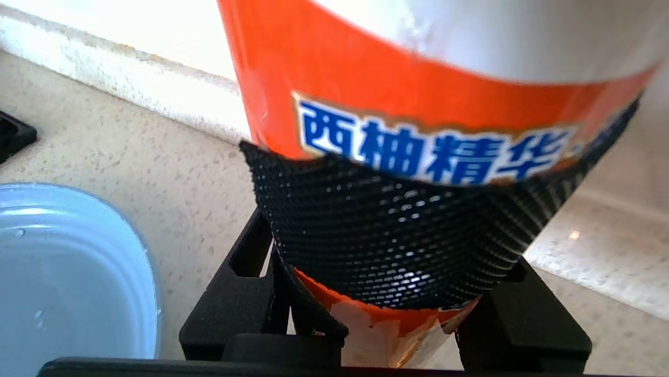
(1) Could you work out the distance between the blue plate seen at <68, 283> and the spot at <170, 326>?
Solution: 6.2 cm
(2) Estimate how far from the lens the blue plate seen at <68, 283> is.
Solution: 16.4 cm
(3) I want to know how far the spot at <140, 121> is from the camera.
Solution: 24.4 cm
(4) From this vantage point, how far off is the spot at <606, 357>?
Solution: 14.9 cm
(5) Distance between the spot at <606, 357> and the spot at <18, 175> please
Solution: 33.5 cm
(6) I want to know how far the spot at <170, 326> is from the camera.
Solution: 14.7 cm
